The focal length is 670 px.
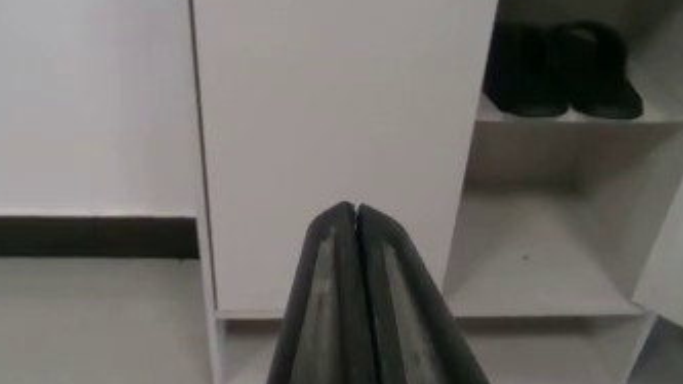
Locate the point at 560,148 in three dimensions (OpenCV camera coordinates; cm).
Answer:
(30.5, -5.8, 96.7)

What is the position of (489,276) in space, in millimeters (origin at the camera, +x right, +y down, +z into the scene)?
(180, 104, 830)

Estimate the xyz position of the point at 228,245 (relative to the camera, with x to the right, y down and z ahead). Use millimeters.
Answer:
(-131, 62, 769)

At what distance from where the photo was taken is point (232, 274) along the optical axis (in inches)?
31.23

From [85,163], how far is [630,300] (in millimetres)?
723

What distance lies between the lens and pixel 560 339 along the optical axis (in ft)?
2.982

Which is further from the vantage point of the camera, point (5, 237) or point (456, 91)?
point (5, 237)

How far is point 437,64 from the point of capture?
68.0 cm

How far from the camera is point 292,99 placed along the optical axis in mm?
686

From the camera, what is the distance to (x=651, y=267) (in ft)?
2.478

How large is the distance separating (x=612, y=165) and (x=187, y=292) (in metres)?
0.590

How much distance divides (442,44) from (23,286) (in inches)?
26.24

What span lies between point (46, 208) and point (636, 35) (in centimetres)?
81.6

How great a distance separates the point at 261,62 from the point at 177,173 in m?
0.334

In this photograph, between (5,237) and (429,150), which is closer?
(429,150)

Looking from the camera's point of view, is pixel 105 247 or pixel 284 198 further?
pixel 105 247

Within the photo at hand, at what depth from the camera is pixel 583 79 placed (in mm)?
738

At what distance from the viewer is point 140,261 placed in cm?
98.4

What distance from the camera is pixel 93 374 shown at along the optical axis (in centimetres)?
81.1

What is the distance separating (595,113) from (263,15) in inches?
13.42

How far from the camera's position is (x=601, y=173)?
0.902m
